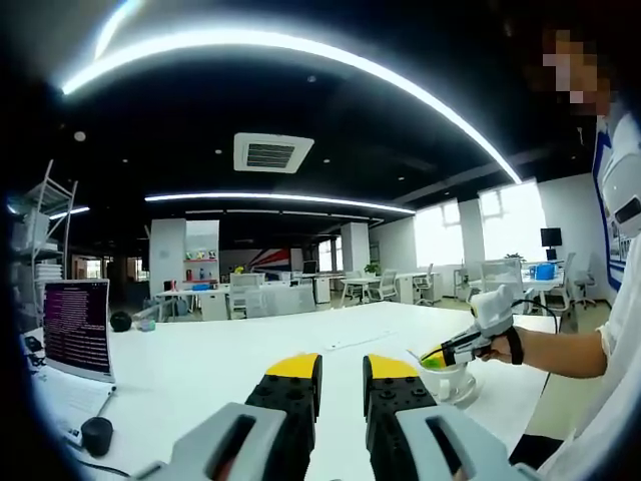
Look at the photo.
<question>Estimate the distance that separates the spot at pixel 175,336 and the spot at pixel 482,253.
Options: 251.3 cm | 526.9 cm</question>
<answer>526.9 cm</answer>
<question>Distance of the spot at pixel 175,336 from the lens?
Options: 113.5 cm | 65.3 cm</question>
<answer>65.3 cm</answer>
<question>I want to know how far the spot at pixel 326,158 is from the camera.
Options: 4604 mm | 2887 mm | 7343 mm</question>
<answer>2887 mm</answer>
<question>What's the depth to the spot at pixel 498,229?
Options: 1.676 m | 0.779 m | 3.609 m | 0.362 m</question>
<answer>3.609 m</answer>
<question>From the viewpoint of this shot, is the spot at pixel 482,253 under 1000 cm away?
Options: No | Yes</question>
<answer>Yes</answer>
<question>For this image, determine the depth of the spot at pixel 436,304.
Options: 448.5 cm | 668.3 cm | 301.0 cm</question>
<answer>448.5 cm</answer>
